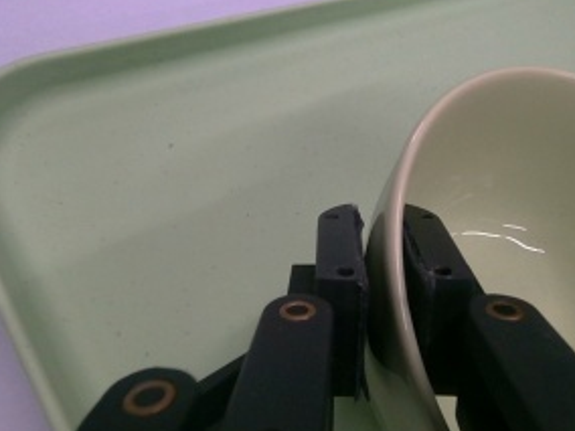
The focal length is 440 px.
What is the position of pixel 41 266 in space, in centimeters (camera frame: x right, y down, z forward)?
(-6.4, 1.3, 12.1)

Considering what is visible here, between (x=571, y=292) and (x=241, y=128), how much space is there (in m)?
0.135

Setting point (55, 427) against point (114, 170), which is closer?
point (55, 427)

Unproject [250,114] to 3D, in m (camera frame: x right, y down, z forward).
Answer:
(-0.013, -0.036, 0.158)

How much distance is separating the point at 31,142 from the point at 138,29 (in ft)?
0.194

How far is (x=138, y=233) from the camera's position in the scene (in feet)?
0.429

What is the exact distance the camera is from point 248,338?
0.125 meters

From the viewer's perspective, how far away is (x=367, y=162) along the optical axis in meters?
0.162

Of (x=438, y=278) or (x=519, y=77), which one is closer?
(x=438, y=278)

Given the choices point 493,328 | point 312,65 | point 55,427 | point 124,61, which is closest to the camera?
point 493,328

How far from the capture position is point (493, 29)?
0.727 feet

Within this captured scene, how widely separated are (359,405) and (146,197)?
0.279ft

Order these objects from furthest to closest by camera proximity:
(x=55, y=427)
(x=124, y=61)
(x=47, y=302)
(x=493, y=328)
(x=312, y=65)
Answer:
(x=312, y=65) > (x=124, y=61) > (x=47, y=302) > (x=55, y=427) > (x=493, y=328)

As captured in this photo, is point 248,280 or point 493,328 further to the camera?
point 248,280

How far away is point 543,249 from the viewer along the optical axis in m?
0.157

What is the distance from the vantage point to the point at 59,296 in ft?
0.391

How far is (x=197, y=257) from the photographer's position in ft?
0.432

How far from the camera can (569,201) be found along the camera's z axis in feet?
0.493

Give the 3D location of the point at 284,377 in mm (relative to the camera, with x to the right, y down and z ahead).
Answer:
(0, 21, 57)

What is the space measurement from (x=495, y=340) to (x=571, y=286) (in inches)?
4.71

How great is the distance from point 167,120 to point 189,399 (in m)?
0.109

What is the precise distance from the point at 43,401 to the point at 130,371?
21 mm

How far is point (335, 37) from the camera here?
186mm
